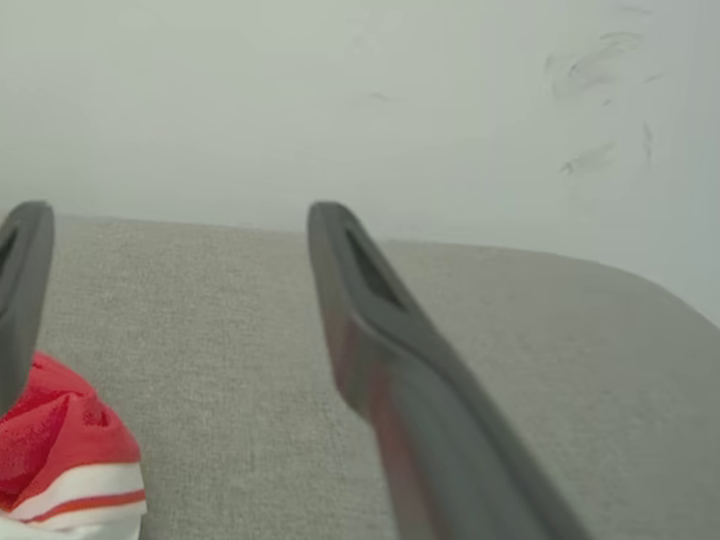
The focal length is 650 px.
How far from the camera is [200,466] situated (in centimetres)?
27.9

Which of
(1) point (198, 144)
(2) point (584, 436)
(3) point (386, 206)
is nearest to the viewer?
(2) point (584, 436)

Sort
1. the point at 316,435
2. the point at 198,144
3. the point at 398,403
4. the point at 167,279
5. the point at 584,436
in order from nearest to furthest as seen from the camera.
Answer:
the point at 398,403, the point at 316,435, the point at 584,436, the point at 167,279, the point at 198,144

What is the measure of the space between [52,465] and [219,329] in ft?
0.50

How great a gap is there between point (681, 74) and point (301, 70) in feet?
1.13

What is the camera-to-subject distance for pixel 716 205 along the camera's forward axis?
0.74 meters

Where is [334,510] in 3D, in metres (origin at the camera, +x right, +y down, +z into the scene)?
(-0.012, 0.096, 0.281)

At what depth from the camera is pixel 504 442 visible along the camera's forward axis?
0.07m

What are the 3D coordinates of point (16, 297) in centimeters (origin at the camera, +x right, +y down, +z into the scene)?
(-4.6, 0.4, 8.1)

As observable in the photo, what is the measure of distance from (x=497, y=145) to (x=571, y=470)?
0.39 metres

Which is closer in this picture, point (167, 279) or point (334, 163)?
point (167, 279)

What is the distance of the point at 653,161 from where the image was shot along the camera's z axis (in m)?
0.70

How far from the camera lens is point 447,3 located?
59.0cm

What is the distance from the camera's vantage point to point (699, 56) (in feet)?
2.16

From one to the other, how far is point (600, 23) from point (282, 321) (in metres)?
0.43

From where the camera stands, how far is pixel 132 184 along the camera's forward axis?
0.62m

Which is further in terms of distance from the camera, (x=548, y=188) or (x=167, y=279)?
(x=548, y=188)

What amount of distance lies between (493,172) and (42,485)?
1.805 ft

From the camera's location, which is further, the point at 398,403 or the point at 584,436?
the point at 584,436

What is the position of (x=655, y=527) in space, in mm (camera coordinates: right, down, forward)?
(118, 105, 322)

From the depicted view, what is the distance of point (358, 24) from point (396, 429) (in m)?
0.56

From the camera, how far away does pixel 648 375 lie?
1.385 feet

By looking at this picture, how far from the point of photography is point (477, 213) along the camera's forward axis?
700 millimetres
